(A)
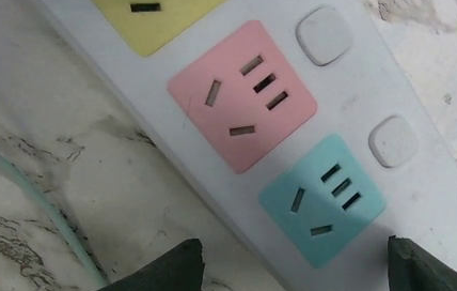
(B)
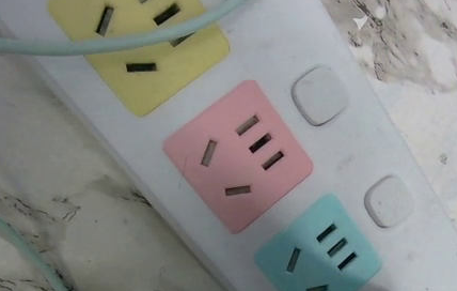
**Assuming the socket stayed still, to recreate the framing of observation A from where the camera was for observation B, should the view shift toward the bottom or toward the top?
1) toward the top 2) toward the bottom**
2)

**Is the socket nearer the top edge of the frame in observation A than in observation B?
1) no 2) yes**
2)

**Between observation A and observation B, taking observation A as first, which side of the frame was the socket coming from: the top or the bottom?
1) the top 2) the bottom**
1)

